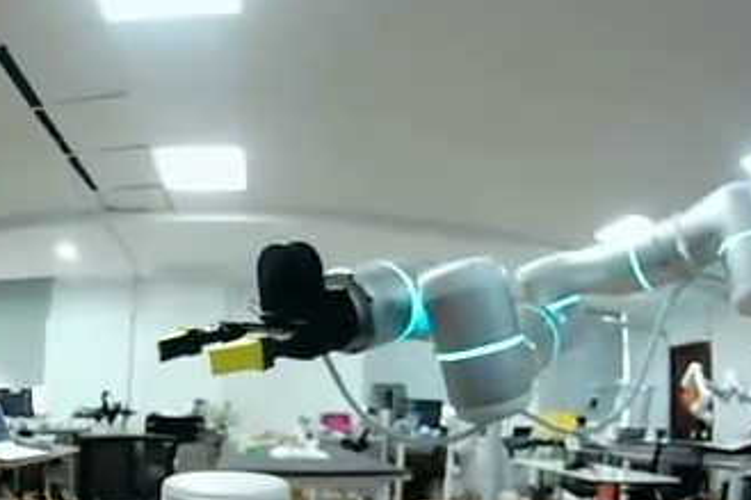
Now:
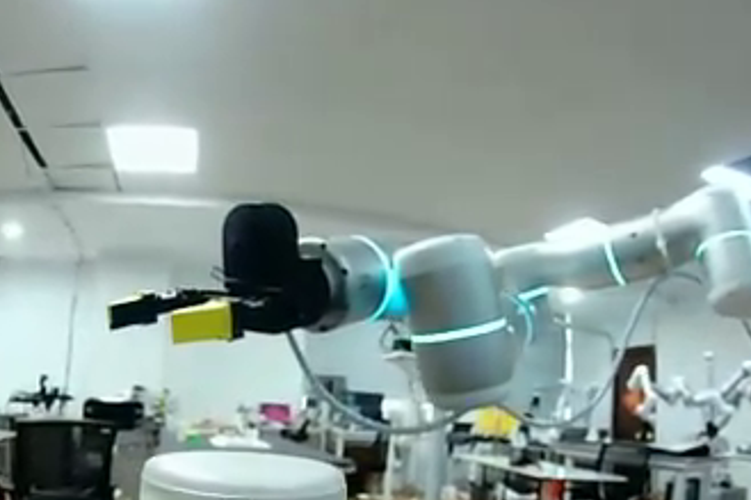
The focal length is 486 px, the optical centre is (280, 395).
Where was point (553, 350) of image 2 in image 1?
[608, 350]
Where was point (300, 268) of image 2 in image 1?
[326, 300]
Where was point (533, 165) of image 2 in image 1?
[575, 164]
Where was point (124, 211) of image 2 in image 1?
[177, 229]
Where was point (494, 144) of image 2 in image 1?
[535, 146]
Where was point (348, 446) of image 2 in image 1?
[408, 453]
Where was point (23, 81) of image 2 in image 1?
[67, 109]
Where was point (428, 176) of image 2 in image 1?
[473, 181]
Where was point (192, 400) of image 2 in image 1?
[253, 413]
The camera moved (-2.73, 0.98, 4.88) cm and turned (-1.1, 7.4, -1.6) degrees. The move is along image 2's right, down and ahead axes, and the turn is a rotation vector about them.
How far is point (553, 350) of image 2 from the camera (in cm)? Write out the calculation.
Match in image 1: (608, 350)
Lens distortion: too large to triangulate
Depth: about 538.2 cm
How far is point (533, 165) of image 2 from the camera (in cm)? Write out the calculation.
Match in image 1: (575, 164)
Lens distortion: too large to triangulate
Depth: about 247.5 cm
